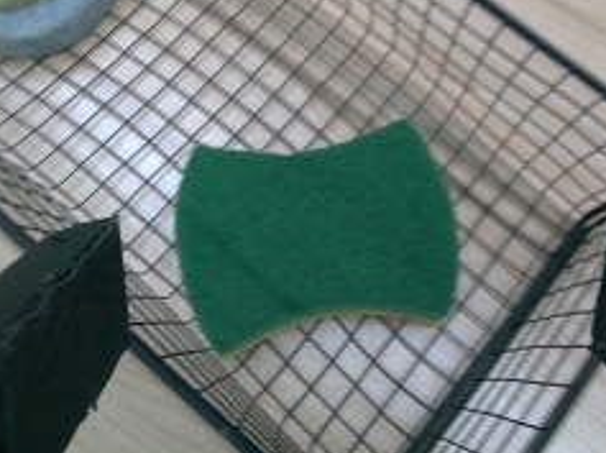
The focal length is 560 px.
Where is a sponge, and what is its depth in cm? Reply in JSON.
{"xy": [315, 236], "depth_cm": 19.8}
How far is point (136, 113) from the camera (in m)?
0.24
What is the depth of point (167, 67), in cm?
24.6
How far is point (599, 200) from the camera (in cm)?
23.6
